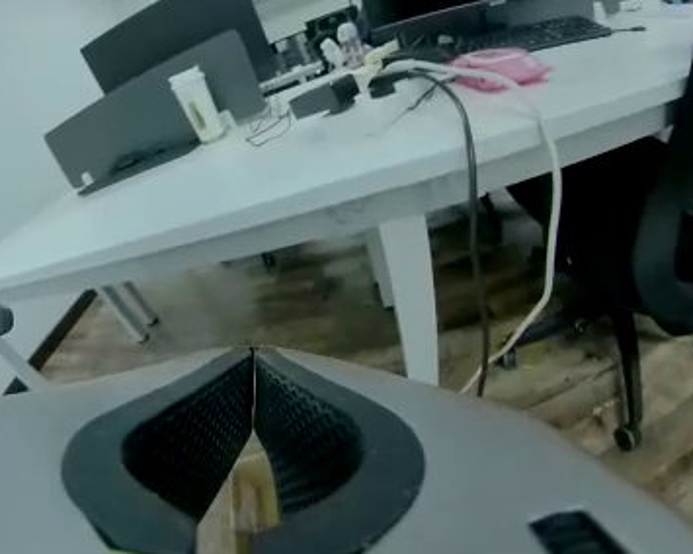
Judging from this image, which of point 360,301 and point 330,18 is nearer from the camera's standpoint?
point 360,301

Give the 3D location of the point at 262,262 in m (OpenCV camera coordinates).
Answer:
(-0.435, -0.068, 1.515)

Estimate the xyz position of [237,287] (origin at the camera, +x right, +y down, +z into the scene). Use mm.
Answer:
(-532, 68, 1408)

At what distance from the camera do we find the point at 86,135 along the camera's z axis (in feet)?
2.02

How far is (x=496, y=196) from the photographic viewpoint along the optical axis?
4.722 feet

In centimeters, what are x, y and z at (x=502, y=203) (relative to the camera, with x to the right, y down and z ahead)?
(76.3, -31.6, 138.6)

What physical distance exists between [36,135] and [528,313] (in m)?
2.74

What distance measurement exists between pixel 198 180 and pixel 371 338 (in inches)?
31.89

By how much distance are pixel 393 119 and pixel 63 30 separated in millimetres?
3039

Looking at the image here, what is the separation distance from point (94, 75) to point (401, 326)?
1.15m

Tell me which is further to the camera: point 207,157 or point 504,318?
point 504,318

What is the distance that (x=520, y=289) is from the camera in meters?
1.03

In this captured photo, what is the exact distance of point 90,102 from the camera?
5.001 feet

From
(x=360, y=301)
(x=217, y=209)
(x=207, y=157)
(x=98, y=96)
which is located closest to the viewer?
(x=217, y=209)

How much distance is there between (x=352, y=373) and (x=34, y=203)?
2.13 meters

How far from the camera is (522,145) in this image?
0.25m

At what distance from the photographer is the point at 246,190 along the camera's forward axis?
29.9cm

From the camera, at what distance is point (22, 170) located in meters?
1.00

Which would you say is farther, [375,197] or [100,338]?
[100,338]

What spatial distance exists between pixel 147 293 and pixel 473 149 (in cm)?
182.7

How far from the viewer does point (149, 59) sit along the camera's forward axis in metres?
0.61

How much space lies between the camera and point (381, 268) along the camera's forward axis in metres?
1.03

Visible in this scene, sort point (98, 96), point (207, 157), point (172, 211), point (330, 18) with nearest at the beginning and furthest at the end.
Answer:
1. point (172, 211)
2. point (207, 157)
3. point (98, 96)
4. point (330, 18)
